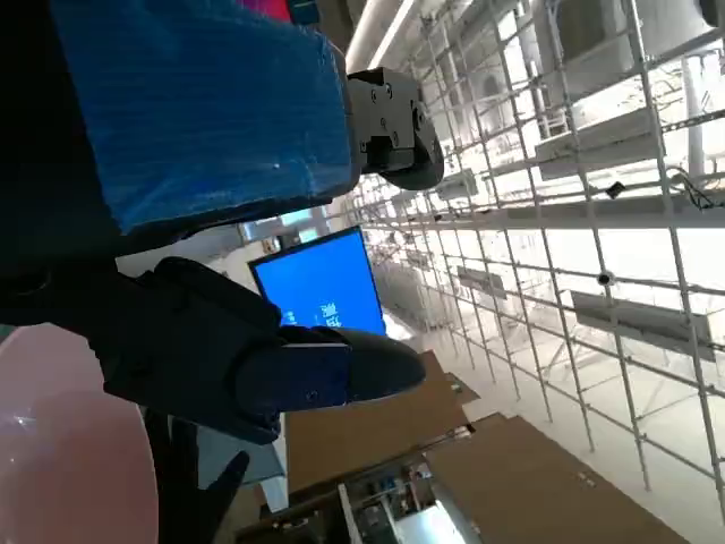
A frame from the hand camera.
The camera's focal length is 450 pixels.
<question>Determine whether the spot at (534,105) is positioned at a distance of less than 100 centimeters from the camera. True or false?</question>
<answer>False.</answer>
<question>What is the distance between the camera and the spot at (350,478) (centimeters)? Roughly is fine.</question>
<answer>Roughly 365 centimeters.</answer>
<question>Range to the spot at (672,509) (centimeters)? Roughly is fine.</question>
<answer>Roughly 282 centimeters.</answer>
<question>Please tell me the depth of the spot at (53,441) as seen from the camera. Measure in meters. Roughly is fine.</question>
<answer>Roughly 0.30 meters.</answer>
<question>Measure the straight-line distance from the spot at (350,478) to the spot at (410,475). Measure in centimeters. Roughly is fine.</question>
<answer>Roughly 51 centimeters.</answer>
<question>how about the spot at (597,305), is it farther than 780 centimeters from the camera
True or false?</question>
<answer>False.</answer>
